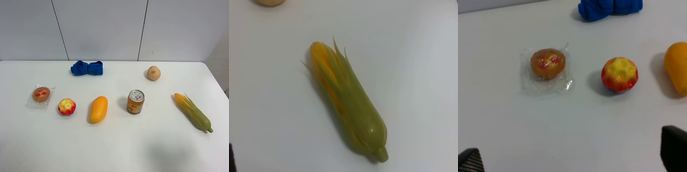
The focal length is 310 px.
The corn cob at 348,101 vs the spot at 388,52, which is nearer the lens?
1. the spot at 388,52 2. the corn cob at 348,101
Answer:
2.
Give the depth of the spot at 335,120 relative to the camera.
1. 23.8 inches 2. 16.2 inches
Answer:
2.
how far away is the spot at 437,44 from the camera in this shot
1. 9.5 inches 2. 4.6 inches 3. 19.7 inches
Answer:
3.
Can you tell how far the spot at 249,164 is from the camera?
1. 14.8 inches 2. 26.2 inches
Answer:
1.
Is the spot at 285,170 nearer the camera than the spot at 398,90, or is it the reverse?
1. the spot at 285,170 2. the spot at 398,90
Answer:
1.
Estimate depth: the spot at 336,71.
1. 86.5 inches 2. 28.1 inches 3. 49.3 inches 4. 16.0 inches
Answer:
4.
